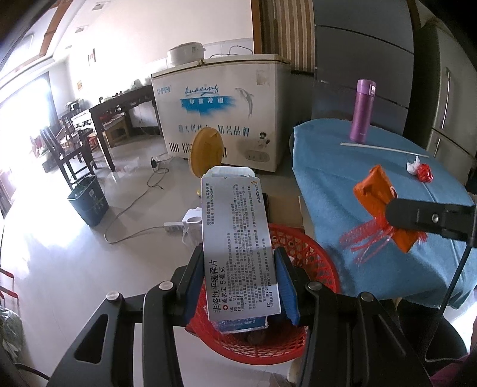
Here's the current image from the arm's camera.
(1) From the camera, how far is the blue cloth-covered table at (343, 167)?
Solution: ~37.8 cm
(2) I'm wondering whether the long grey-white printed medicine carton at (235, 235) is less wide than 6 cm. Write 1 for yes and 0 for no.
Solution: 1
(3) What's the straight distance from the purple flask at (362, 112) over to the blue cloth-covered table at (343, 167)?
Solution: ~25.4 cm
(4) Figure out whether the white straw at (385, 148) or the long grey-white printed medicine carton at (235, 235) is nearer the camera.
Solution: The long grey-white printed medicine carton
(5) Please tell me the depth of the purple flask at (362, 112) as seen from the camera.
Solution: ~42.6 cm
